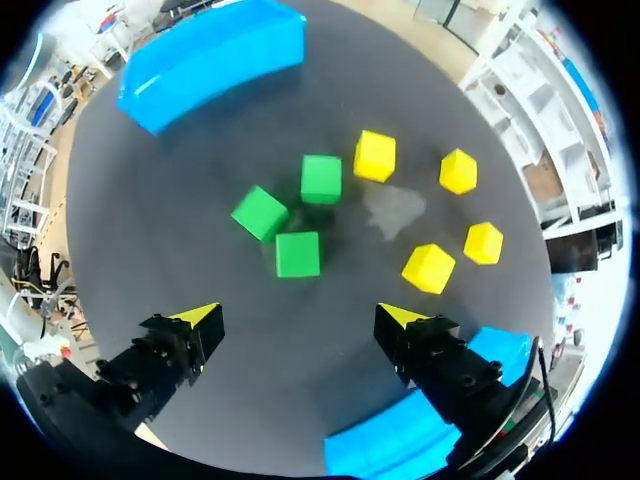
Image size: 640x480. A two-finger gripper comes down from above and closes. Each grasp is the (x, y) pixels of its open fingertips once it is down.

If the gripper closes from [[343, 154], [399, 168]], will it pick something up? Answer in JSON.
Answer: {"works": true}

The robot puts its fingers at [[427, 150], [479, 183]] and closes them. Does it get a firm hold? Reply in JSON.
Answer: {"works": true}

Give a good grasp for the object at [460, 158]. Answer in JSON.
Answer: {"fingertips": [[440, 148], [471, 200]]}

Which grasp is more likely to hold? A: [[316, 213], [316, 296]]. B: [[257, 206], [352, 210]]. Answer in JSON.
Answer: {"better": "A", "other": "misses"}

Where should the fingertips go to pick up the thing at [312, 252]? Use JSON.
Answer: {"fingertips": [[271, 246], [329, 263]]}

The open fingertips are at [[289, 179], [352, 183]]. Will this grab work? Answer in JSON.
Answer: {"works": true}

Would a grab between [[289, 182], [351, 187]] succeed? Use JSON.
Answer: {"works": true}

